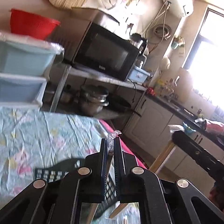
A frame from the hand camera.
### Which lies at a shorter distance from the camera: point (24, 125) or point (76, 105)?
Point (24, 125) sits closer.

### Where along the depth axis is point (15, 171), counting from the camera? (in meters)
Point (15, 171) sits about 0.297 m away.

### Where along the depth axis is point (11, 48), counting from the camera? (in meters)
Maybe 0.433 m.

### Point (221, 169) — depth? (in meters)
It's roughly 0.109 m from the lens.

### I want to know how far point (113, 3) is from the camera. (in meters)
Point (113, 3) sits about 0.944 m away.

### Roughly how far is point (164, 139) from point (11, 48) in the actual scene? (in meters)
That's roughly 1.635 m.

